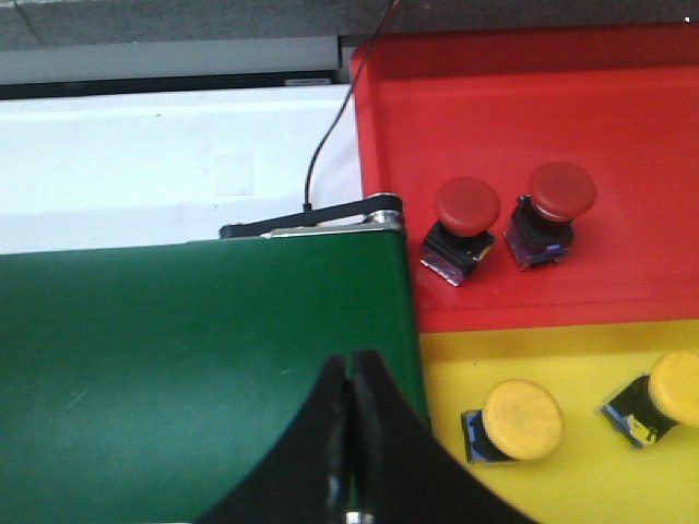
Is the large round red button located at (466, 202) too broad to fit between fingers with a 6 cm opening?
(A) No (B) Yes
A
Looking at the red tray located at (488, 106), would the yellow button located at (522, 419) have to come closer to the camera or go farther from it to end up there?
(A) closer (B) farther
B
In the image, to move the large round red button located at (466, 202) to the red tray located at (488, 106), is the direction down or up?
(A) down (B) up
B
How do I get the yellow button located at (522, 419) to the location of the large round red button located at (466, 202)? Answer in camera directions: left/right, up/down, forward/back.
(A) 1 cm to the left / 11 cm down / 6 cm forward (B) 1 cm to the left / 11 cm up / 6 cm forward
B
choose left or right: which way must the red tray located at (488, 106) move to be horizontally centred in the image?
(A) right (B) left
B
